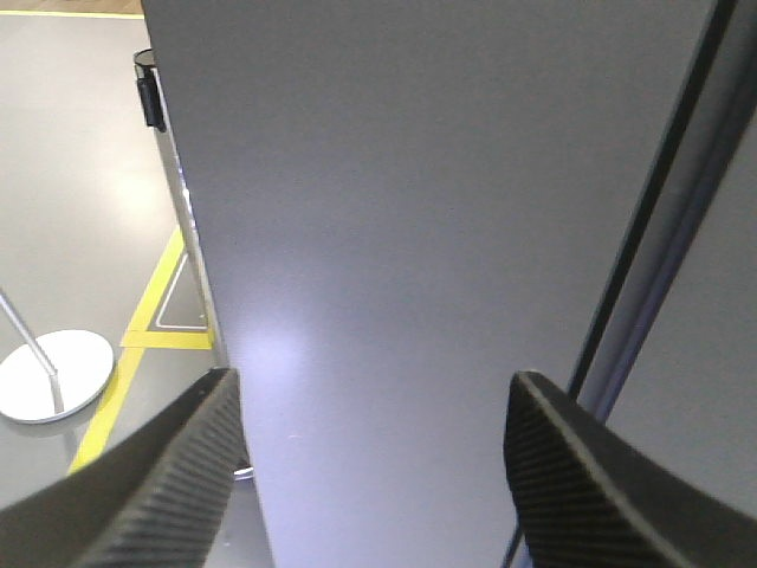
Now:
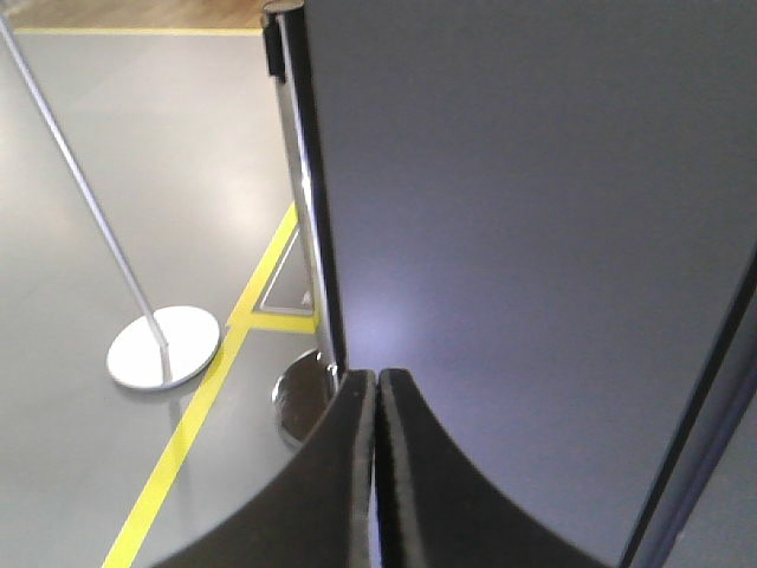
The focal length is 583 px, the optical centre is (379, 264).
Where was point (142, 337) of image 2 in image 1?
[27, 366]
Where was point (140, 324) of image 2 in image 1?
[22, 353]
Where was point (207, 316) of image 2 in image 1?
[98, 339]
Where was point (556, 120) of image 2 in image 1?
[412, 223]
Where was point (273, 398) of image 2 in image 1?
hidden
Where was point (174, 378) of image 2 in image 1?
[67, 406]
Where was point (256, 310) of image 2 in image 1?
[151, 328]
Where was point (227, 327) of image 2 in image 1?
[121, 348]
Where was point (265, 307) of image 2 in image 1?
[161, 323]
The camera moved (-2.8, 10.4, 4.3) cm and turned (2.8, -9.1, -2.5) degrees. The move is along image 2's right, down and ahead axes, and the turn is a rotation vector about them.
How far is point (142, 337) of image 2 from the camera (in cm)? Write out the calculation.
Same point in image 1: (27, 366)
Lens distortion: small
Without the rotation = (27, 366) rotated by (-2.8, 9.1, 2.5) degrees = (136, 374)
Disparity in y = 374 − 337 = 37 px
Pixels from centre = 374 − 264 = 110 px
Depth = (focal length × move down − pixels from centre × move ahead) / disparity = (583 × 10.4 − 110 × 4.3) / 37 = (6063.2 − 473) / 37 = 5590.2 / 37 = 151.1 cm
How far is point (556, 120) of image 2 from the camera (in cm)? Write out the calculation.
Same point in image 1: (412, 223)
Lens distortion: small
Without the rotation = (412, 223) rotated by (-2.8, 9.1, 2.5) degrees = (508, 255)
Disparity in y = 255 − 120 = 135 px
Pixels from centre = 255 − 264 = -9 px
Depth = (focal length × move down − pixels from centre × move ahead) / disparity = (583 × 10.4 − (-9) × 4.3) / 135 = (6063.2 − (-38.7)) / 135 = 6101.9 / 135 = 45.2 cm
